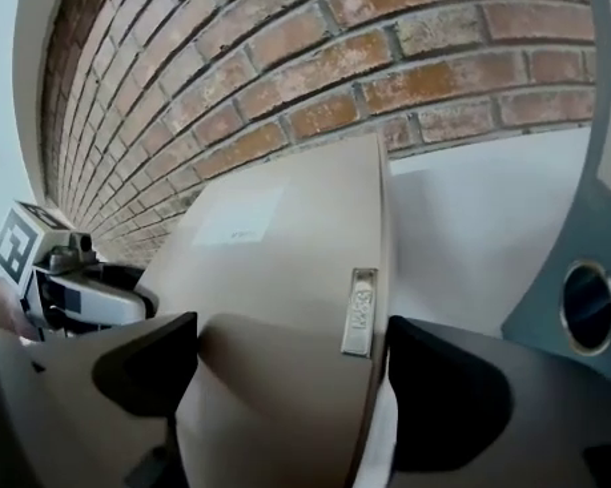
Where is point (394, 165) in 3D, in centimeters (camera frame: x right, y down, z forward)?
(13.4, -11.4, 27.3)

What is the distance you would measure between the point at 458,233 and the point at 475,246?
2.1 centimetres

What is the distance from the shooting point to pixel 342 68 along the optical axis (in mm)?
203

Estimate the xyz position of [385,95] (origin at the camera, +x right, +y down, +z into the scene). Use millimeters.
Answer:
(109, -194, 217)

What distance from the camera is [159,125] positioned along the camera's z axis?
1.051ft

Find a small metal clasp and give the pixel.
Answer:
(358, 310)

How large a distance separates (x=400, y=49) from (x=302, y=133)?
0.180m

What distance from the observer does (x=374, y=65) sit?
7.54 inches

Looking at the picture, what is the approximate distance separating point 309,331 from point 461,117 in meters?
0.321

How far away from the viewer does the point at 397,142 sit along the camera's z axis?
26.2 centimetres

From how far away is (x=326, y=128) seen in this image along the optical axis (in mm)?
272

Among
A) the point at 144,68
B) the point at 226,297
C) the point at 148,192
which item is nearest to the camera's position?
the point at 226,297

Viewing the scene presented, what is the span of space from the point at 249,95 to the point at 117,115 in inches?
14.96

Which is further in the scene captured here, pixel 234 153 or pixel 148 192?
pixel 148 192

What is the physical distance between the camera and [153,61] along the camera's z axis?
0.216 metres

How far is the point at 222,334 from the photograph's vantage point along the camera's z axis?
94 mm

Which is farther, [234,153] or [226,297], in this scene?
[234,153]

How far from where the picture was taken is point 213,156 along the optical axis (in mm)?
354
